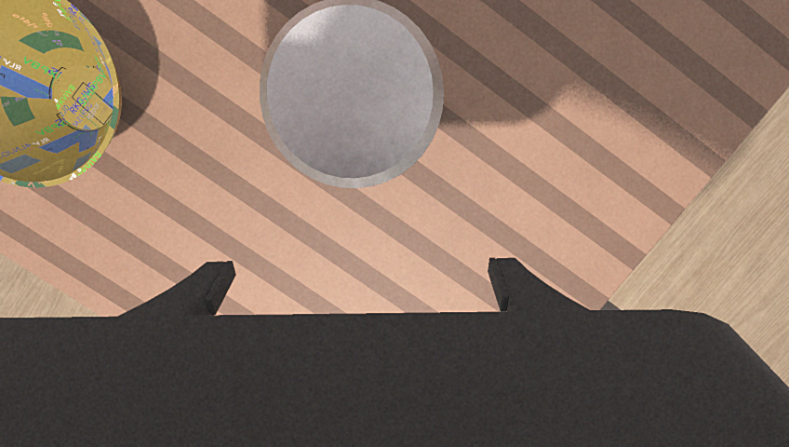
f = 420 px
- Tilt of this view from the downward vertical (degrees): 10
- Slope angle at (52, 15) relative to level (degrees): 58
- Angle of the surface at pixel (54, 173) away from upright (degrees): 29
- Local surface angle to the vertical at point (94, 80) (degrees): 90
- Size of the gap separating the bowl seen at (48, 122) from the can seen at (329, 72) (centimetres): 9.6
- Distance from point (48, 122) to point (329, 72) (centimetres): 22.2
